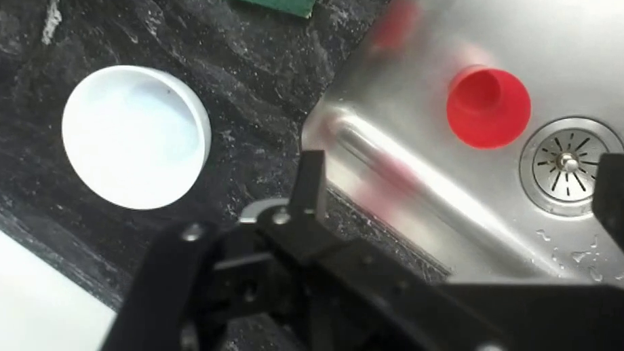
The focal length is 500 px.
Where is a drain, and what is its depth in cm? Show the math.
Position in the image: (570, 142)
Endpoints: (541, 207), (590, 120)
Apparent size = √((590 − 541)² + (207 − 120)²) = 100 px
True size ≈ 11.3 cm
Depth = focal length × true size / apparent size = 500 × 11.3 / 100 = 56.5 cm
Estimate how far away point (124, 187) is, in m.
0.411
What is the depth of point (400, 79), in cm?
54.3
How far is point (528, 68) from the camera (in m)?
0.537
